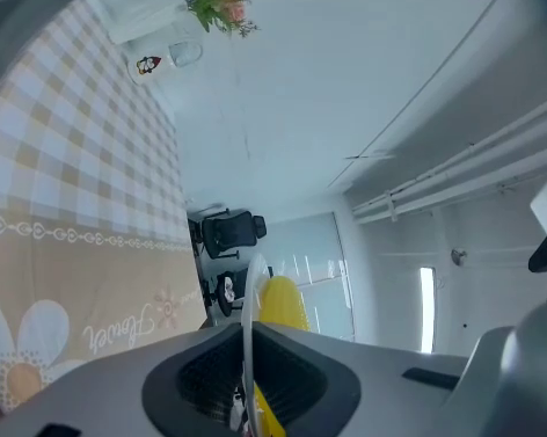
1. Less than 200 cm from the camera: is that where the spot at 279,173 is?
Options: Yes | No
Yes
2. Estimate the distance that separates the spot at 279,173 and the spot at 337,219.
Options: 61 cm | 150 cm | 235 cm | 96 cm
150 cm
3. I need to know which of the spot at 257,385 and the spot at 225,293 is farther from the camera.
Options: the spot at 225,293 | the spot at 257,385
the spot at 225,293
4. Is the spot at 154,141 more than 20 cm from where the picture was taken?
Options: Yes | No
Yes
